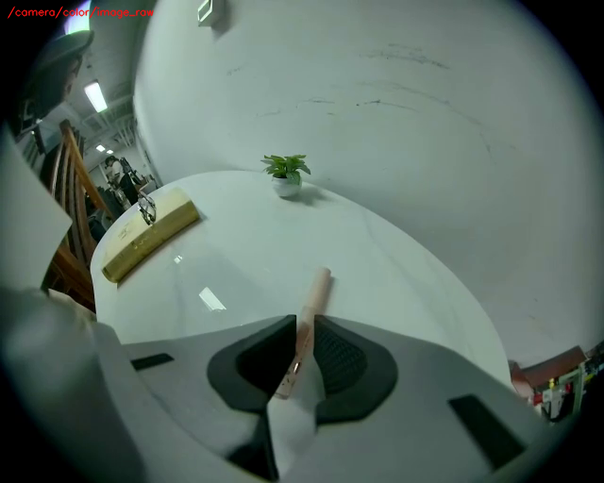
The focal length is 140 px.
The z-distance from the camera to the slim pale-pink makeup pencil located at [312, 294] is 144 mm.
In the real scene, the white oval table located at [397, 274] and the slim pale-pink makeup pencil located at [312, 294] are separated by 107 mm, point to point.
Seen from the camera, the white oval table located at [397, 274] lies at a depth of 154 mm.
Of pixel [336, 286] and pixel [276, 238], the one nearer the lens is pixel [336, 286].
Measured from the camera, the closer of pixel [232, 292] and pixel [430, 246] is pixel [232, 292].
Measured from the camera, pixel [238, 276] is 163 mm away.
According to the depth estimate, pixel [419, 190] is 195 mm from the camera.
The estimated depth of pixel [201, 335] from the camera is 119 mm.
